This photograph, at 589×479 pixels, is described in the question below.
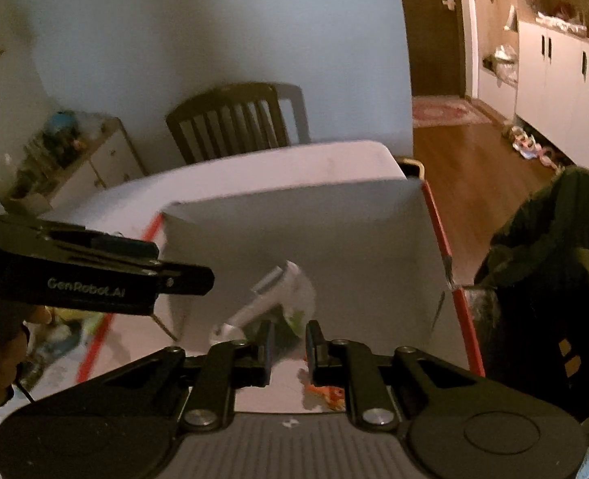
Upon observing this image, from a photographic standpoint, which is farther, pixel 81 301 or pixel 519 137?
pixel 519 137

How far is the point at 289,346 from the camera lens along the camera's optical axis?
283 mm

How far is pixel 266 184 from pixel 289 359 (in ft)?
1.018

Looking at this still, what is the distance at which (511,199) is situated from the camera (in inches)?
54.84

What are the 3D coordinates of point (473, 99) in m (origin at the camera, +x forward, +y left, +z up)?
(2.318, -1.709, 1.362)

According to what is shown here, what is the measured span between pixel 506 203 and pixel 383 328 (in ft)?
5.185

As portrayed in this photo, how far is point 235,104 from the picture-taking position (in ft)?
3.460

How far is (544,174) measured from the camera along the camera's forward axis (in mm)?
1469

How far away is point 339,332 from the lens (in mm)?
283

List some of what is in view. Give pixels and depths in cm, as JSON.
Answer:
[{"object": "small red-orange toy", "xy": [325, 393], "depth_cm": 23.5}]

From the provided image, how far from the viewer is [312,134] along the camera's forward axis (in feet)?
4.153

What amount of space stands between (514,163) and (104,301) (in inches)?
87.98

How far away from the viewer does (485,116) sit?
6.988 ft

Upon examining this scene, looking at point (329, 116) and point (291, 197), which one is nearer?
point (291, 197)

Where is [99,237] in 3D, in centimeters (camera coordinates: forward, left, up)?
(18.0, 13.6, 0.3)

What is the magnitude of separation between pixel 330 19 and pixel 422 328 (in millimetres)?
1118

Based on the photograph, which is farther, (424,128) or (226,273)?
(424,128)

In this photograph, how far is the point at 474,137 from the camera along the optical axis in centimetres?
190.7
